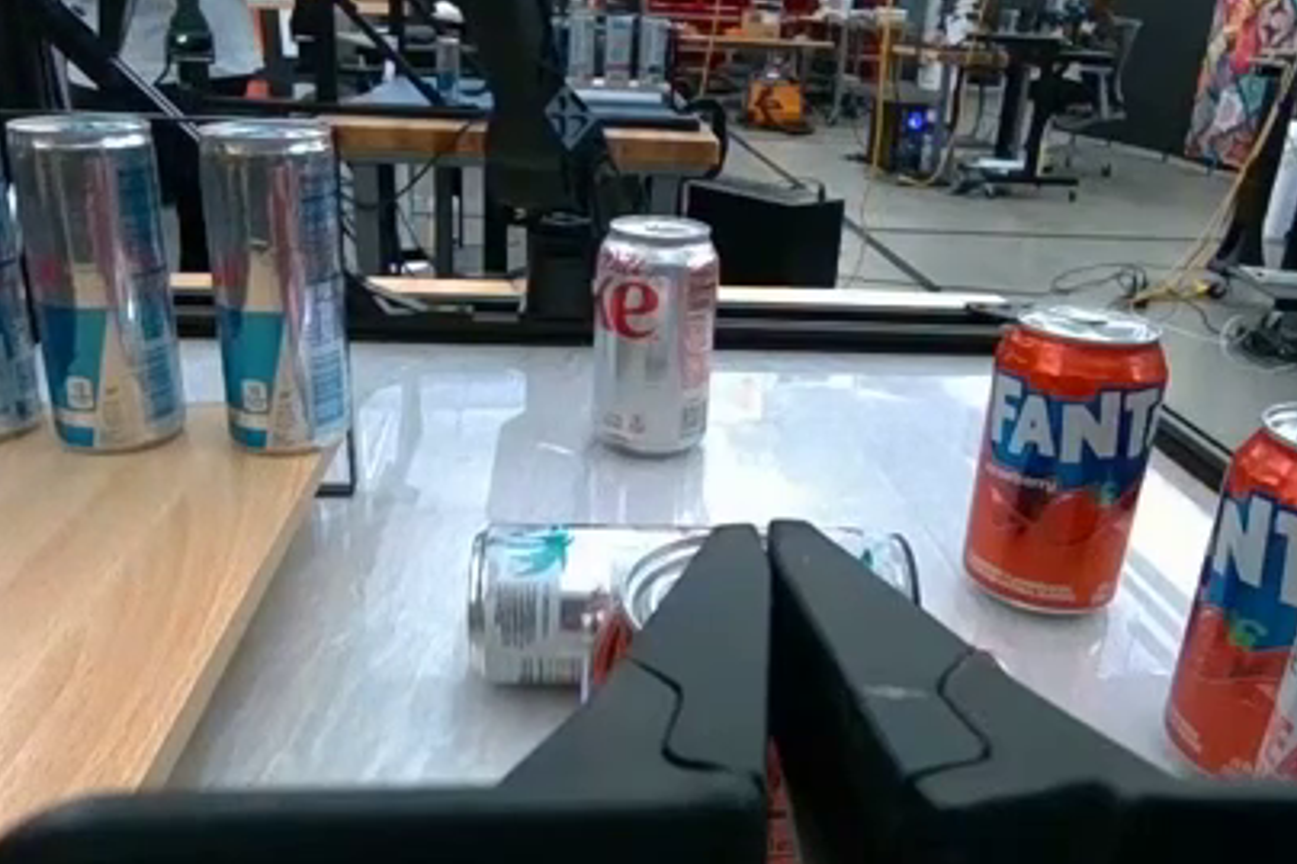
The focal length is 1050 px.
To shift a digital zoom from framing the Diet Coke can @ <653, 268> to framing the red Fanta can @ <1077, 403>, which horizontal direction must the view pan in the image, left or right?

Right

With image rows numbered from the top starting at zero, is the row number of the red Fanta can @ <1077, 403> larger than that of the Diet Coke can @ <653, 268>?

Yes

Which side of the Diet Coke can @ <653, 268>, right or left as the camera sees it, would you poke so that it slides closer to the red Fanta can @ <1077, 403>?

Left

